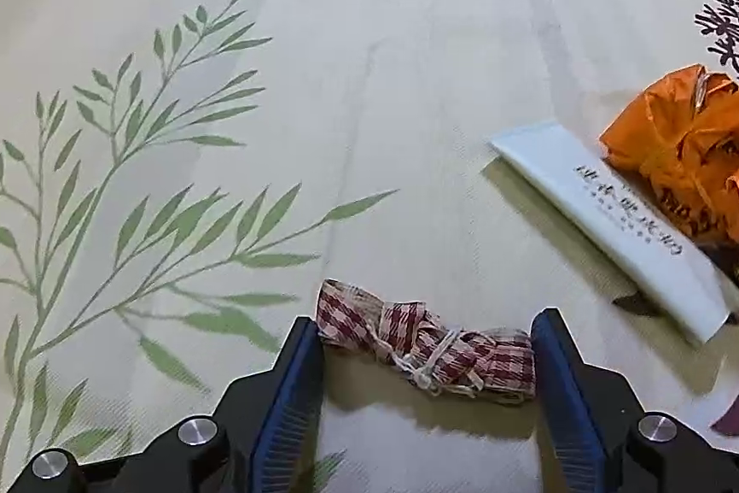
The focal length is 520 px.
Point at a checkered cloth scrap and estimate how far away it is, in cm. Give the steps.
Position in the image: (445, 360)
Opposite edges: (414, 385), (435, 313)
Apparent size = sqrt((435 - 414)**2 + (385 - 313)**2) = 75 px
Actual size ~ 1.8 cm
Depth = focal length * actual size / apparent size = 520 * 1.8 / 75 = 12.5 cm
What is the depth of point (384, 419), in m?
0.114
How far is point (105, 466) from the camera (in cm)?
6.9
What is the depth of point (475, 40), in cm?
20.5
